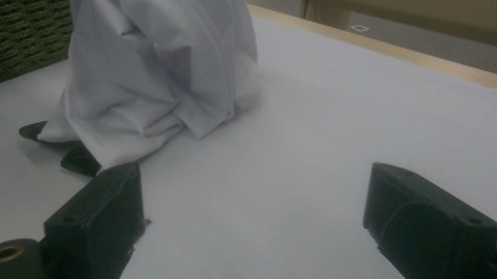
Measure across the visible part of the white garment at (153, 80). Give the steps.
Actual size ≈ 15.9 cm
Endpoints: (69, 80), (253, 80)
Apparent size = 253 - 69 = 184 px
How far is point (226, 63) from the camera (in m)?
0.257
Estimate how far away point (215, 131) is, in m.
0.279
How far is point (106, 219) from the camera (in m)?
0.073
